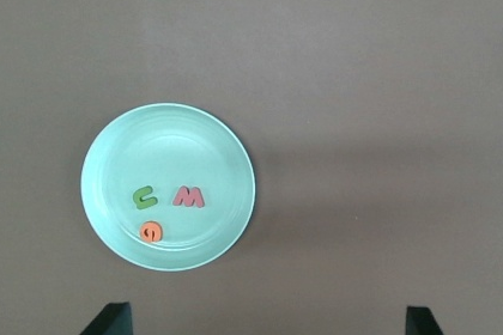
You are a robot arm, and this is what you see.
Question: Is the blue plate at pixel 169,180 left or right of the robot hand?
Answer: For the blue plate at pixel 169,180, it's left.

